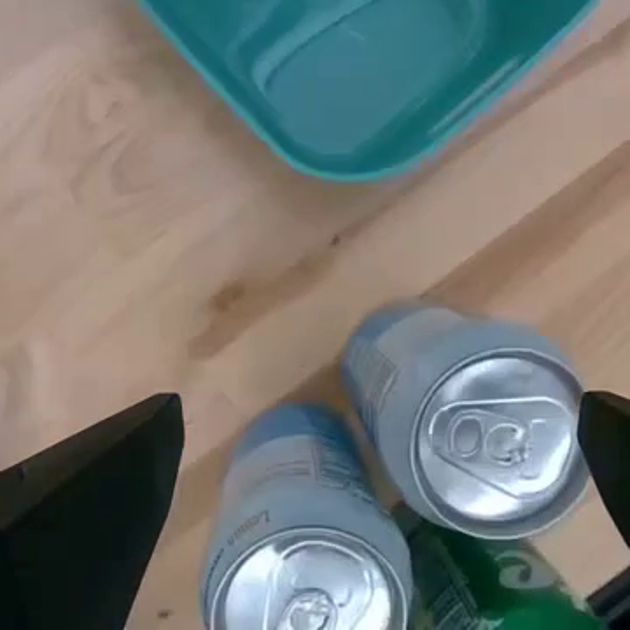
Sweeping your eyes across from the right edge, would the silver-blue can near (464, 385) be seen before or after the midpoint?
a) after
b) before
b) before
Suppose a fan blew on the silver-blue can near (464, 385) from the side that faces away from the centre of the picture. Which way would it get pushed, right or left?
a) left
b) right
a) left
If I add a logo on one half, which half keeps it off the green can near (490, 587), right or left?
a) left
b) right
a) left
